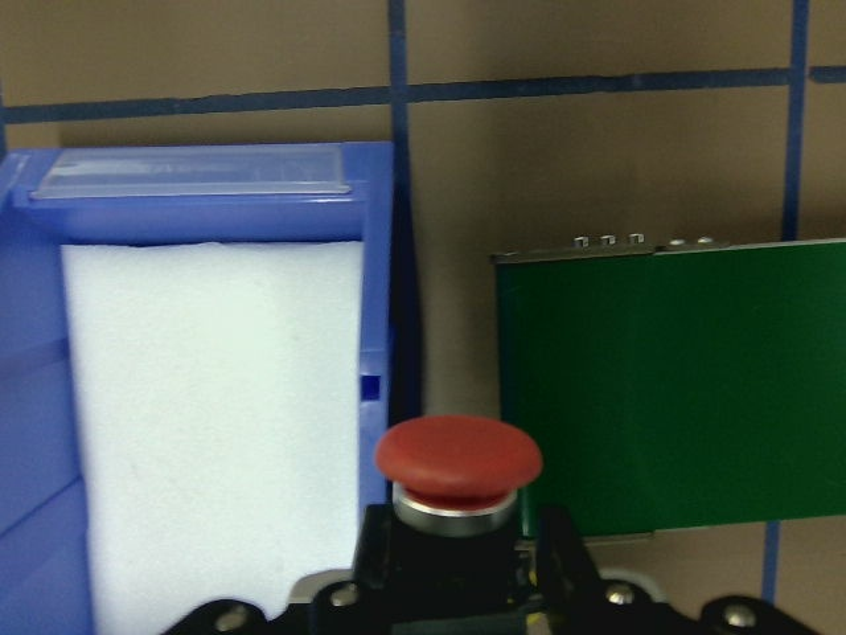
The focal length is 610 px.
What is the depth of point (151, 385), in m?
0.361
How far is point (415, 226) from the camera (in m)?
0.362
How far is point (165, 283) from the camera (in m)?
0.353
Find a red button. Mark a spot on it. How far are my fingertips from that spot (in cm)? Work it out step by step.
Where the fingertips would meet: pixel (473, 539), depth ≈ 16.0 cm
Red button: pixel (454, 462), depth ≈ 15.0 cm
Ahead = object depth - fingertip depth = 15.0 - 16.0 = -1.0 cm
Right of the fingertips ≈ -0.6 cm
Down from the fingertips ≈ -2.3 cm
Straight-line distance = sqrt(ahead^2 + right^2 + down^2) = sqrt((-1.0)^2 + (-0.6)^2 + (-2.3)^2) = 2.6 cm
